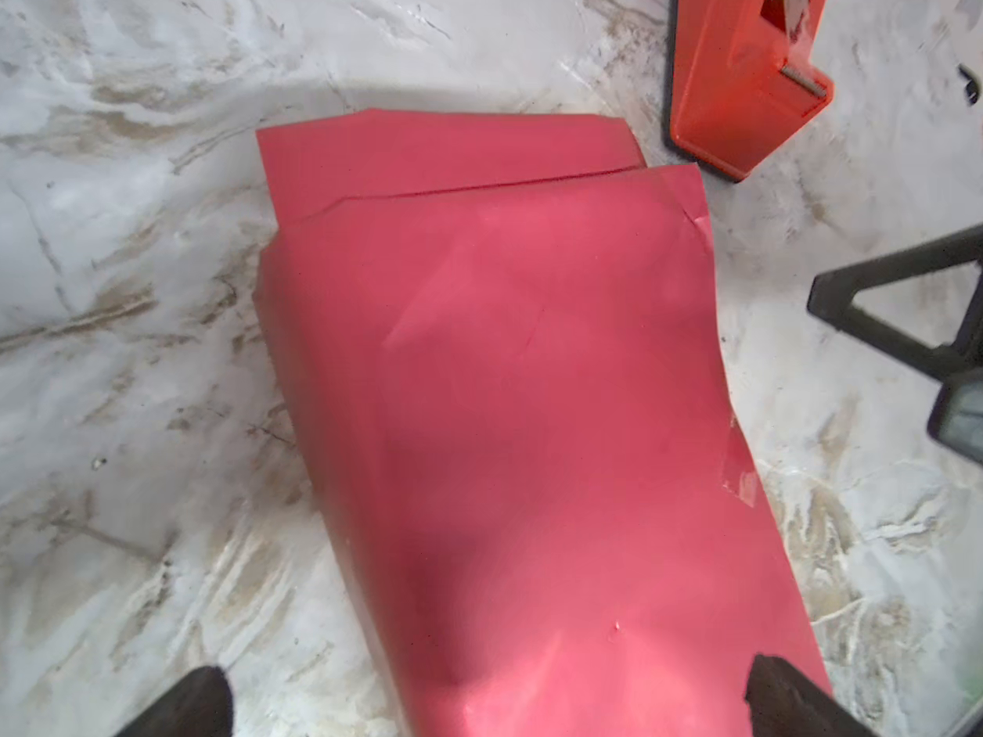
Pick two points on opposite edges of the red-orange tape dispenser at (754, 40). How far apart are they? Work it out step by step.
Physical size ≈ 7.7 cm
Endpoints: (667, 38), (813, 43)
Apparent size = √((813 - 667)² + (43 - 38)²) = 146 px
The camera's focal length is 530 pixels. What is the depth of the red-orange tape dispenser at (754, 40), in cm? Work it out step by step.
Depth = focal length × physical size / apparent size = 530 × 7.7 / 146 = 28.0 cm
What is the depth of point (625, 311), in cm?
16.8
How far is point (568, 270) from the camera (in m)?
0.160
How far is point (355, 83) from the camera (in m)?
0.229
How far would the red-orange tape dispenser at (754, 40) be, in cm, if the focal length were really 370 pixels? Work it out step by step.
Depth = focal length × physical size / apparent size = 370 × 7.7 / 146 = 19.5 cm
